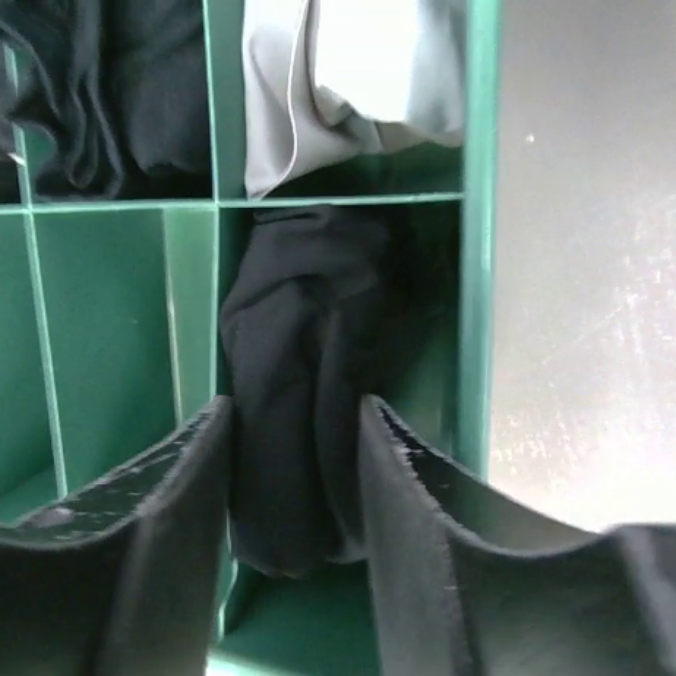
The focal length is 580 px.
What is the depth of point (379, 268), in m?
0.131
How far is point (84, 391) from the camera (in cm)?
17.8
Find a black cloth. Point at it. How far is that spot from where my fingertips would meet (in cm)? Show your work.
Where the fingertips would meet: at (294, 407), depth ≈ 14.9 cm
Black cloth: at (313, 294), depth ≈ 12.9 cm
Forward = object depth - fingertip depth = 12.9 - 14.9 = -2.0 cm
Right of the fingertips ≈ 0.5 cm
Down from the fingertips ≈ -2.8 cm
Total distance = √(forward² + right² + down²) = √((-2.0)² + 0.5² + (-2.8)²) = 3.5 cm
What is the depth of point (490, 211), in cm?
9.9
